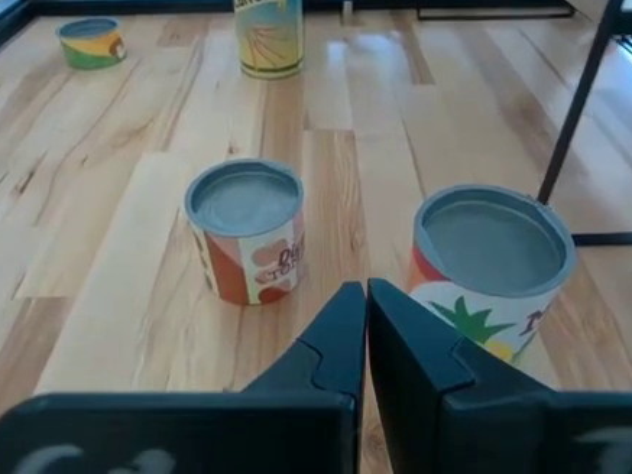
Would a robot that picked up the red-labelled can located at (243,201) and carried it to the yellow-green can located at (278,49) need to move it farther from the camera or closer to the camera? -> farther
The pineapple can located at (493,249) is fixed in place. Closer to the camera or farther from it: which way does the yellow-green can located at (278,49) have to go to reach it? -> closer
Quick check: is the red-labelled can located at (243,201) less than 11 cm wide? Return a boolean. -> true
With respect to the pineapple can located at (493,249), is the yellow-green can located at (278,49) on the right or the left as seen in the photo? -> left
